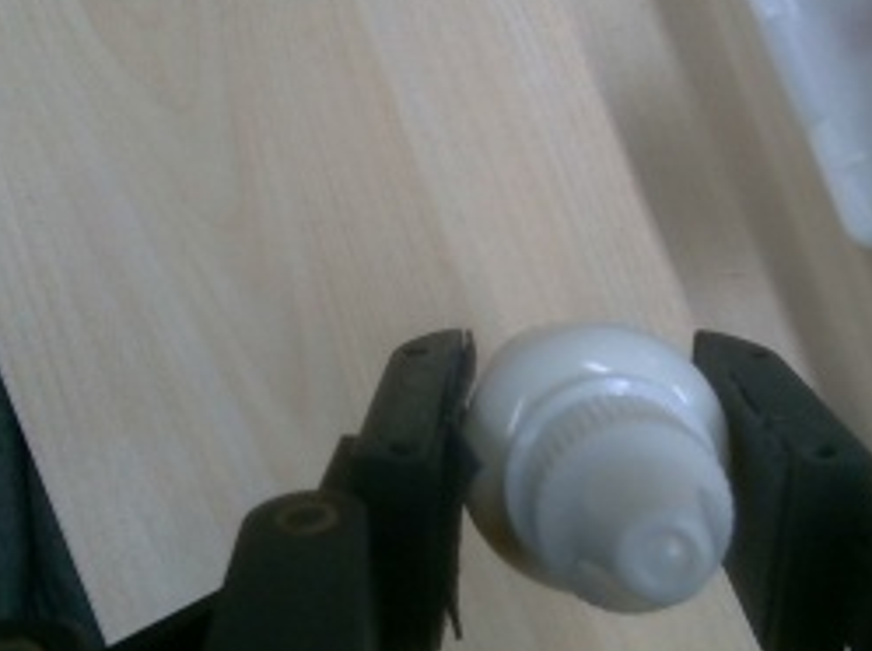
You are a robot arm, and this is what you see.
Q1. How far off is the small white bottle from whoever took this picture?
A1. 7.1 cm

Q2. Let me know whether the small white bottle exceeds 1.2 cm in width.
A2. Yes

